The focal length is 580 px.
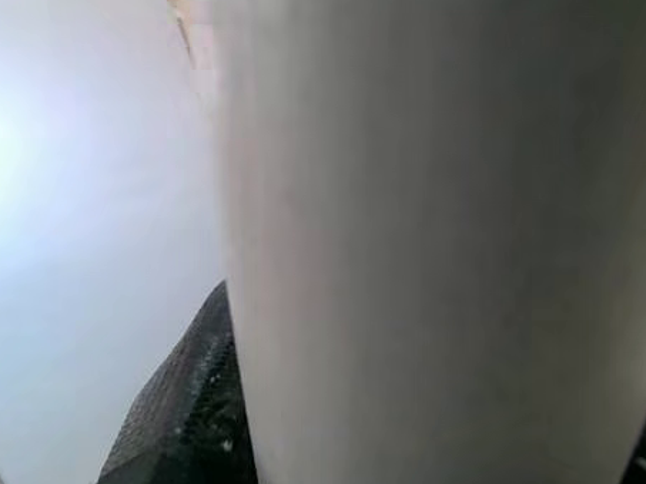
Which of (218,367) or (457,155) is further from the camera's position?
(218,367)

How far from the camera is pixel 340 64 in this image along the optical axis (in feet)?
0.151

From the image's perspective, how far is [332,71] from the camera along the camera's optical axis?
4.6 centimetres

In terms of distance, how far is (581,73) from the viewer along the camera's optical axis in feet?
0.141

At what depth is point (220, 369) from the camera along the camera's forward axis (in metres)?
0.067

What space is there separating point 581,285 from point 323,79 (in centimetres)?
3.0

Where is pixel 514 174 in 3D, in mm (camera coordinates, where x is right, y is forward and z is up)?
(16, 47, 6)

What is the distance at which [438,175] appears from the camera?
0.048m

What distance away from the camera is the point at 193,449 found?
0.061 m

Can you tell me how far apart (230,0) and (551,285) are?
1.49 inches

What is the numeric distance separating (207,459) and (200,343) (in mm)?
14

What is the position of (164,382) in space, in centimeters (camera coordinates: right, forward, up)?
(-1.8, 6.7, -1.6)

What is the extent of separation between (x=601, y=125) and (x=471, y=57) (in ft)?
0.040

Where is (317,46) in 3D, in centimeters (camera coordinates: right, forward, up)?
(0.0, 4.6, 1.6)

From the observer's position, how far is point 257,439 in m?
0.062

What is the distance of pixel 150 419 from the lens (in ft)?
0.209

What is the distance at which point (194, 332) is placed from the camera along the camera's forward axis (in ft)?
0.242

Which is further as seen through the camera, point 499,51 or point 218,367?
point 218,367

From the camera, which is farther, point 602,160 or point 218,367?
point 218,367
